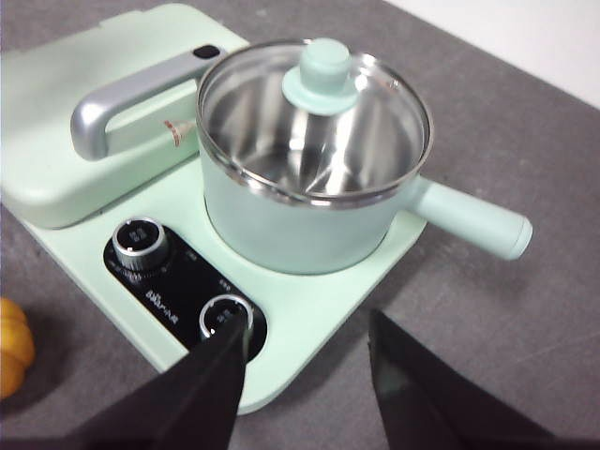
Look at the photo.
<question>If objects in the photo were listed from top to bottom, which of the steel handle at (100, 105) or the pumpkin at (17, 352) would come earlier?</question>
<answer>the steel handle</answer>
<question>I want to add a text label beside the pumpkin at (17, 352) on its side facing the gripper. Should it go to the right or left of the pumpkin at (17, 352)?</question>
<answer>right</answer>
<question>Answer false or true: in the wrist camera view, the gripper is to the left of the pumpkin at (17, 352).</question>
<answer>false</answer>
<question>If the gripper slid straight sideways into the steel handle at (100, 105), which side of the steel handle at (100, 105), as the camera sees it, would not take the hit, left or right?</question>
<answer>left</answer>
